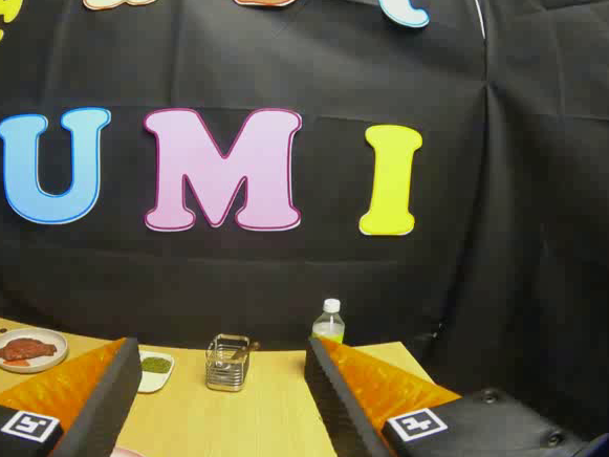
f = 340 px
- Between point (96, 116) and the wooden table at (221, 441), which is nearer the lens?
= wooden table at (221, 441)
